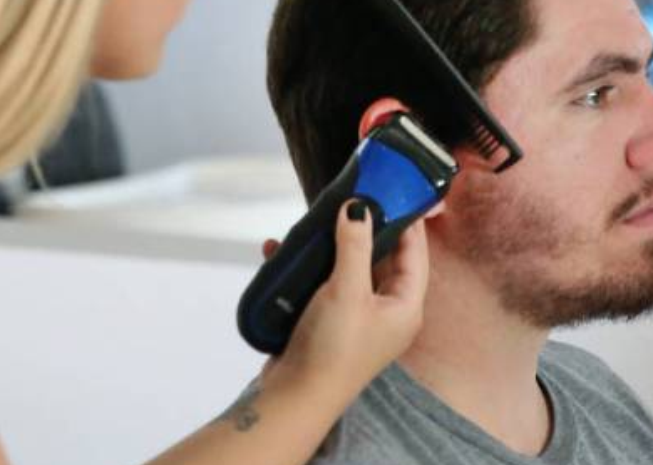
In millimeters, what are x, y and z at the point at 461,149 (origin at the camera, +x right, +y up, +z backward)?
(79, 48, -1229)

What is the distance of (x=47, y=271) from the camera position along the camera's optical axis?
193 cm

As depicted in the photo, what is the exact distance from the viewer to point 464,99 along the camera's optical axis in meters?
1.18

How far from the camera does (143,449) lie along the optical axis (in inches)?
75.6

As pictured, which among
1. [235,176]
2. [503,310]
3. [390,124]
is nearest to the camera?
[390,124]

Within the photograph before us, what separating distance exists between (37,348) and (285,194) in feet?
3.79

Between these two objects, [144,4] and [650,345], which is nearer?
[144,4]

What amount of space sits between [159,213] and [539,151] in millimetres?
1579

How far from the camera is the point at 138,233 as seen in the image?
2.03 metres

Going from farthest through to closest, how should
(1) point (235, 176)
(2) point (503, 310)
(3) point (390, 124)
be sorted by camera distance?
1. (1) point (235, 176)
2. (2) point (503, 310)
3. (3) point (390, 124)

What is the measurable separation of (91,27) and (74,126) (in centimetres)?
238

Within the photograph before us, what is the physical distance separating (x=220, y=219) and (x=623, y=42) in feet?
5.05

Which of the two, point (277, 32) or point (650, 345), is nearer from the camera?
point (277, 32)

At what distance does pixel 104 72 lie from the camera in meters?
0.93

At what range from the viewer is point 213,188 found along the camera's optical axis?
125 inches

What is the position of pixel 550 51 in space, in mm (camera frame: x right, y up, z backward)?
(138, 112, -1303)

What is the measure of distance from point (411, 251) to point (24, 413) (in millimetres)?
961

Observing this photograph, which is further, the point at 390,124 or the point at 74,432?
the point at 74,432

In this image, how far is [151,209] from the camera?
9.40 feet

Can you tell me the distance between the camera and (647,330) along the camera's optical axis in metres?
1.74

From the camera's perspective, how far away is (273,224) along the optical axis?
9.26 feet

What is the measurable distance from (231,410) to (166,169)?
2.45m

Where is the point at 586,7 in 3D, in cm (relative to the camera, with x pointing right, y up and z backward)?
(16, 14, -131)
